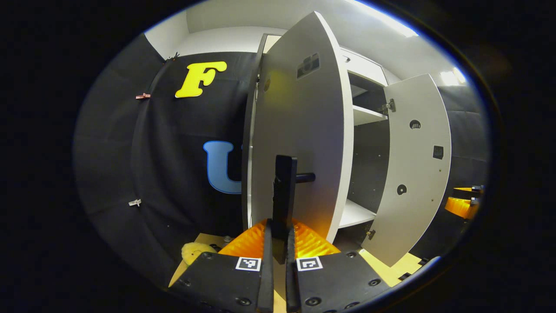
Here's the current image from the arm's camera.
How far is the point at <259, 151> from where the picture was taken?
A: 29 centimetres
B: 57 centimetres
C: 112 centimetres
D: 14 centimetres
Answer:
A
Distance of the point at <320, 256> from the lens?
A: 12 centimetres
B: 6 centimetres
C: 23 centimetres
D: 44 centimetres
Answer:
B
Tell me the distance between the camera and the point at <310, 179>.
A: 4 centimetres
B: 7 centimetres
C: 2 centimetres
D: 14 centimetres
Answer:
D
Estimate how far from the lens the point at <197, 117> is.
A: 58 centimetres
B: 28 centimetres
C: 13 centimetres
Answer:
A
